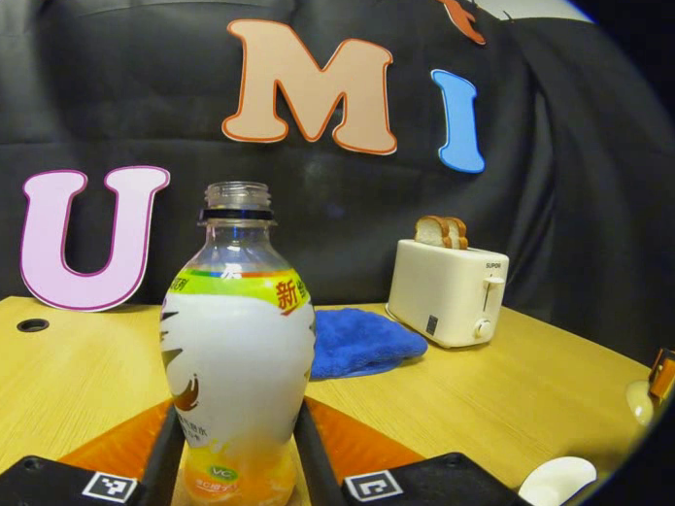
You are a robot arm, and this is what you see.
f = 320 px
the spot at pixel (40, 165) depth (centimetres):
33.9
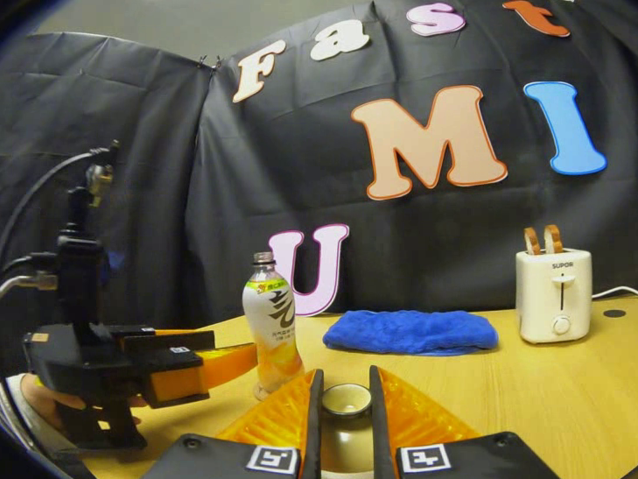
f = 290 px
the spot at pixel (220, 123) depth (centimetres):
118.6
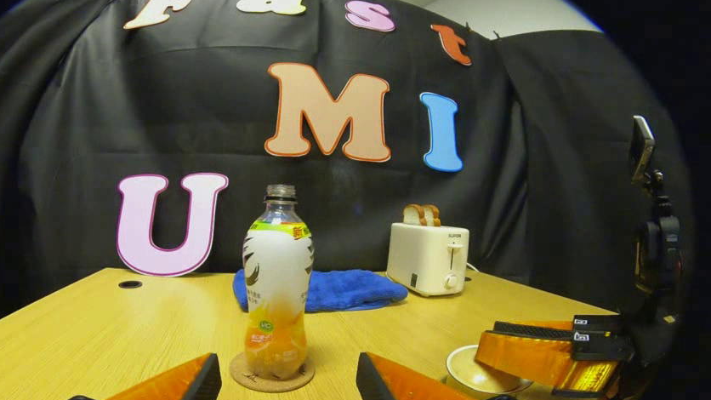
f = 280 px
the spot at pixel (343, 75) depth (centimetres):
73.7
